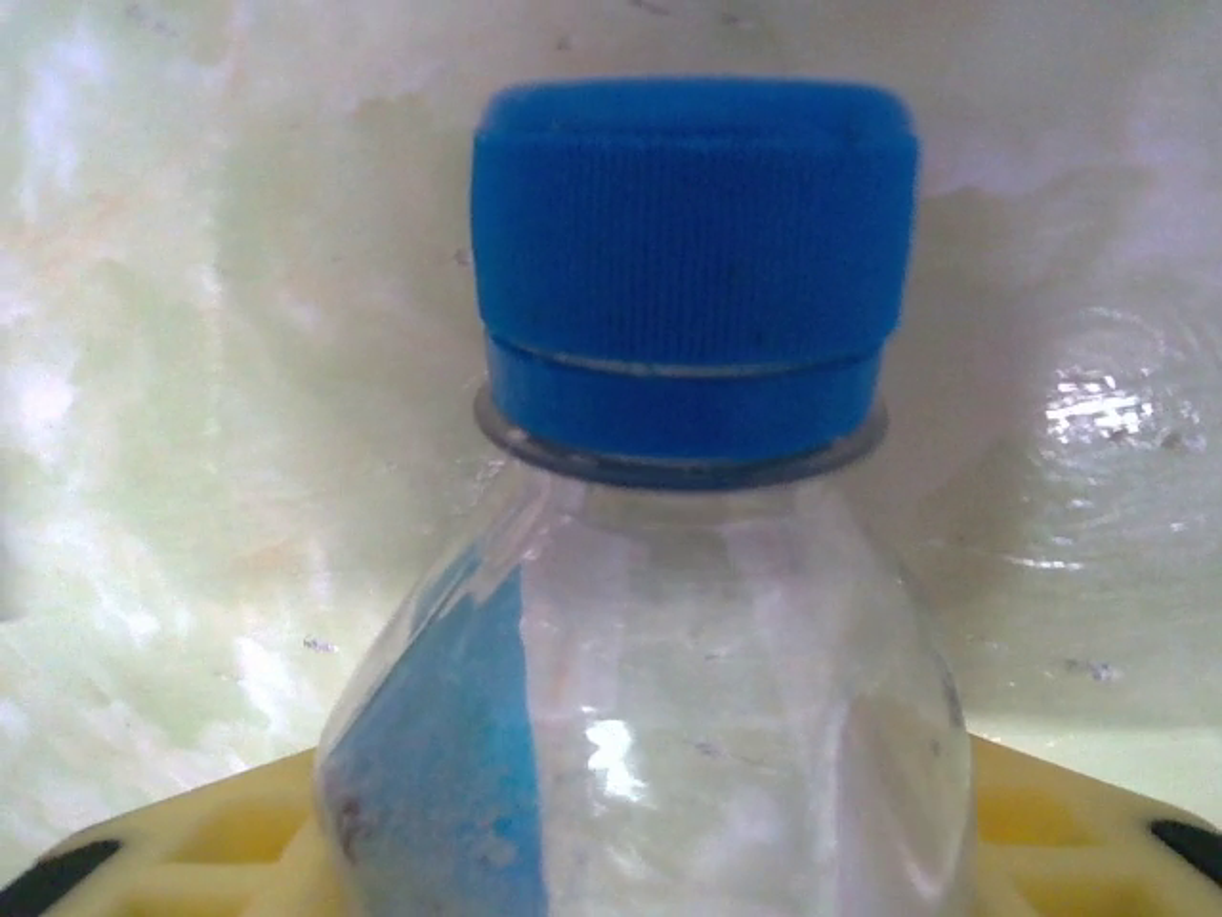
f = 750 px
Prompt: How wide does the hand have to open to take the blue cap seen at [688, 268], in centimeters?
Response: 4.6

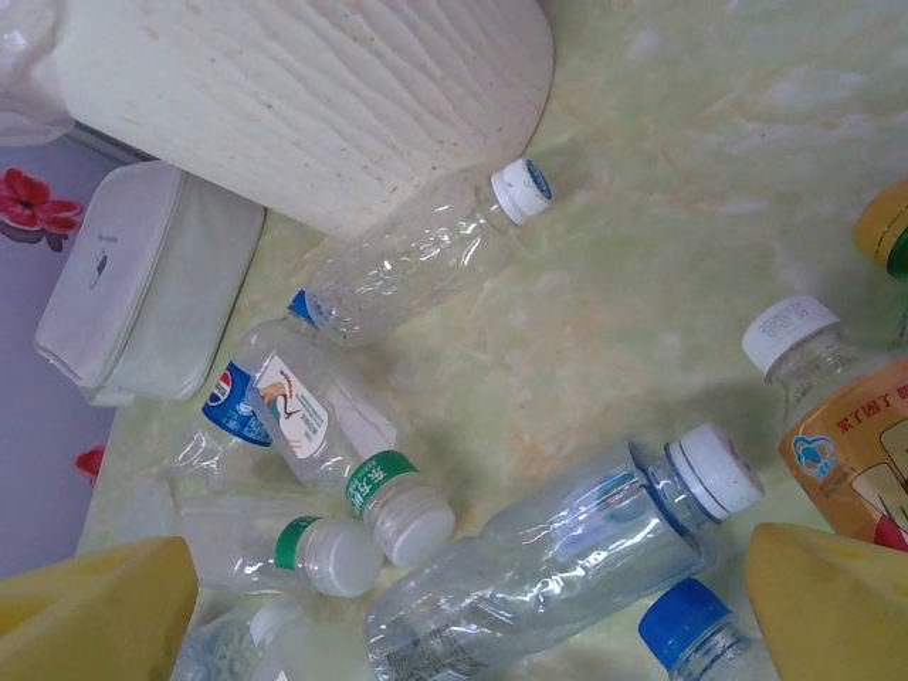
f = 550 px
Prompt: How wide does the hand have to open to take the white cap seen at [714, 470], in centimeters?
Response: 2.0

